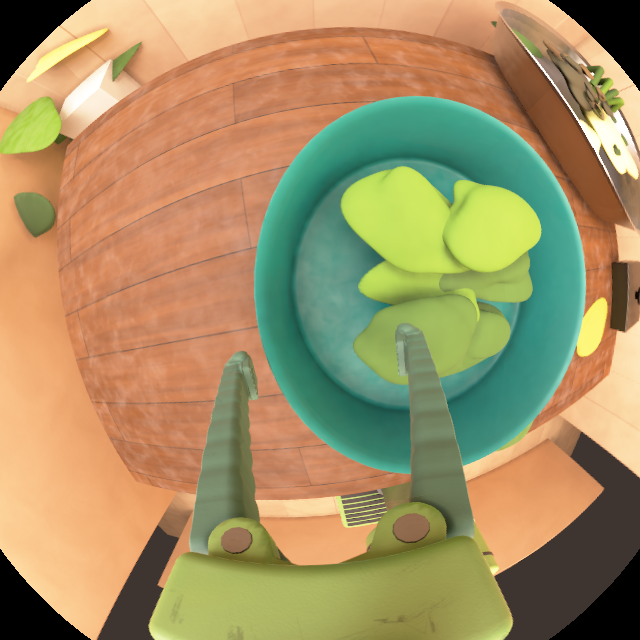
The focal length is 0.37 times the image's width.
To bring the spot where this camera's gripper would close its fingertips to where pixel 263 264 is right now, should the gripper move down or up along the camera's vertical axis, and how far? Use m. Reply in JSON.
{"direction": "up", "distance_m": 0.092}

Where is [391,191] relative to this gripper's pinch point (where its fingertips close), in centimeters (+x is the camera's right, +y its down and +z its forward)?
(7.8, -18.4, 0.5)

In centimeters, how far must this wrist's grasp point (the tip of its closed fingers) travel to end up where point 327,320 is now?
18.3

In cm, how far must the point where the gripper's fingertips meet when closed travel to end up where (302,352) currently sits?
13.9

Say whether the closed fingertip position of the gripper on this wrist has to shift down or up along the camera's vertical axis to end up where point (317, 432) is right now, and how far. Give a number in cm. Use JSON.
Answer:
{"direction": "down", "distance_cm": 9.6}

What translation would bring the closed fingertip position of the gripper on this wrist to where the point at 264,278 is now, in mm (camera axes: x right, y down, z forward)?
(-60, -78, 1)

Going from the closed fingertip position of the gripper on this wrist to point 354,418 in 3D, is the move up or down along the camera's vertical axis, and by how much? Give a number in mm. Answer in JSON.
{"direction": "down", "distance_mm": 119}

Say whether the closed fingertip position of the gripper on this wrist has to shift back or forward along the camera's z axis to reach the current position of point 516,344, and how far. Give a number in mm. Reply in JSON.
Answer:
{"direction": "forward", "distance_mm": 152}

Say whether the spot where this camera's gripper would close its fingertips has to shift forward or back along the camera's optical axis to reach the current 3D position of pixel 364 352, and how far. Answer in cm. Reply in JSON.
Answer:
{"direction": "forward", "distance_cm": 4.6}

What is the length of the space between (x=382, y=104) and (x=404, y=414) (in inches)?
19.66

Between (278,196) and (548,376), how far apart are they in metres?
0.505

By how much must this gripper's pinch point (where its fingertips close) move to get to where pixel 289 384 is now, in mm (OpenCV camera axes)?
(-38, 35, 23)

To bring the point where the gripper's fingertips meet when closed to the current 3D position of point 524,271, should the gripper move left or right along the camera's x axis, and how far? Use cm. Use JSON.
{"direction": "right", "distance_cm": 31.4}

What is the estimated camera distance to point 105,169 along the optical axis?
345 millimetres

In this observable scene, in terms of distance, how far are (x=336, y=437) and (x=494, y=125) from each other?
0.482 meters

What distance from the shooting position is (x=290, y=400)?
0.249m

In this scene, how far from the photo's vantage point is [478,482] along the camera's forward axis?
1.326m

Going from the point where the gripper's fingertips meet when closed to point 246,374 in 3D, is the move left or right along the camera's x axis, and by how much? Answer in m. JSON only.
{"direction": "left", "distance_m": 0.067}

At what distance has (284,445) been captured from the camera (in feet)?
1.535

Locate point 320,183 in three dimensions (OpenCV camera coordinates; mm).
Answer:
(1, -196, 302)
